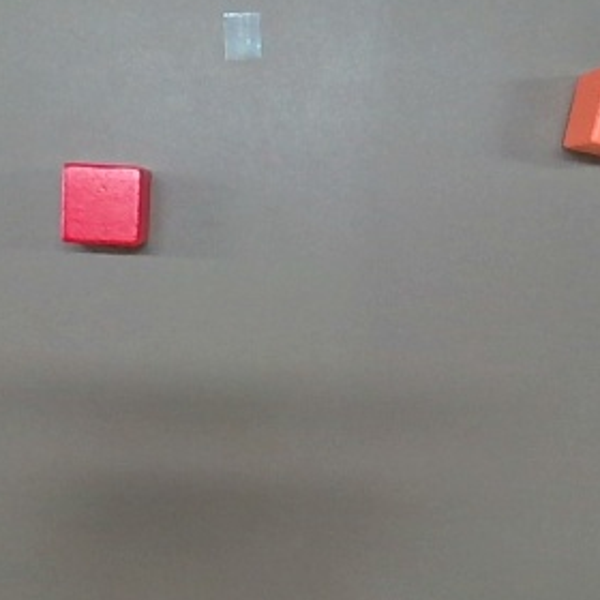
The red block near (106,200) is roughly 5 cm across.
